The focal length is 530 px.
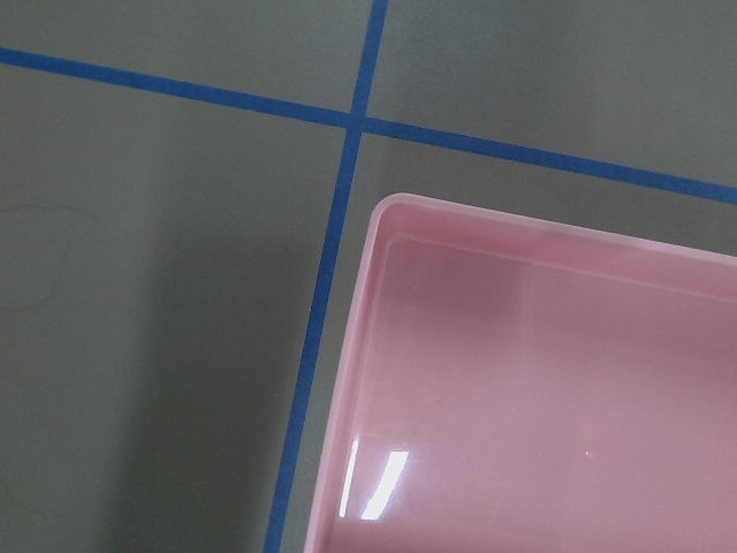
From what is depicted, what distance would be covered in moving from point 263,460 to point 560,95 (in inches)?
11.79

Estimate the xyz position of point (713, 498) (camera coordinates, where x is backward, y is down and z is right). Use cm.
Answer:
(-33.1, 14.0, 21.5)

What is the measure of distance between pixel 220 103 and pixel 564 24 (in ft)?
0.739

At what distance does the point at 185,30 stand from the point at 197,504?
303mm

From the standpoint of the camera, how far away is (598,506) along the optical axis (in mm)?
332

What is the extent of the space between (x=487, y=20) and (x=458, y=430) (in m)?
0.260

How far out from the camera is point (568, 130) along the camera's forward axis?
338mm

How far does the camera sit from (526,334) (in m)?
0.333

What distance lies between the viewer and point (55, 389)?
341 mm

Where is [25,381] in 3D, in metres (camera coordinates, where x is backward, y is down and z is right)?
(-0.341, 0.069, -0.221)

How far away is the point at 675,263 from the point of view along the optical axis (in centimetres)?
25.6

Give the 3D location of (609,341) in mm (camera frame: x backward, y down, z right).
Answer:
(-333, 42, 150)

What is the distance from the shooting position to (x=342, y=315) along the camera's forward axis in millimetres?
340

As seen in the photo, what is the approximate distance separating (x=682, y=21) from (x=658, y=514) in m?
0.312

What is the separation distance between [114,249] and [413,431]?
0.223m

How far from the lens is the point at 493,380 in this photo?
0.333m

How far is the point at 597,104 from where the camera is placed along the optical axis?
0.338 metres

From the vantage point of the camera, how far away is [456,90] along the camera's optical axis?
33.9cm
